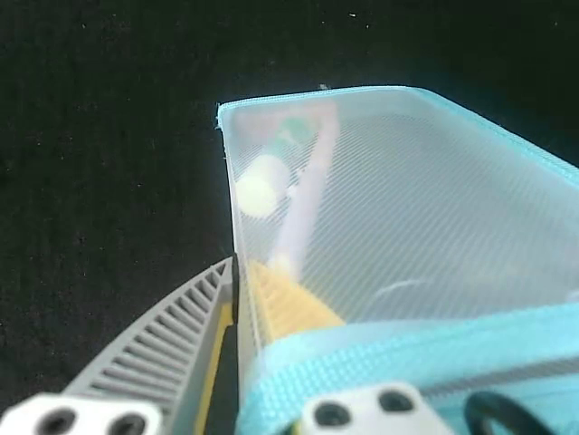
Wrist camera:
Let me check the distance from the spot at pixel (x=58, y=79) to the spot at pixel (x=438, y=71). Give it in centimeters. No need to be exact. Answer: 22 centimeters
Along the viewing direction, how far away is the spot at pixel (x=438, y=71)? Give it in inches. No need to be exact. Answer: 10 inches
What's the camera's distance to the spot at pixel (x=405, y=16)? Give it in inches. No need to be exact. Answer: 9 inches
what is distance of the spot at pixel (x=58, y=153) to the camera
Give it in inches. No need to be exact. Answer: 10 inches
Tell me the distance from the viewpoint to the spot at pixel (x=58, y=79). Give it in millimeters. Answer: 235 millimeters
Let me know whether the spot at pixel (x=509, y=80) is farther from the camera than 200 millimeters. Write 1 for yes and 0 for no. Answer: 1
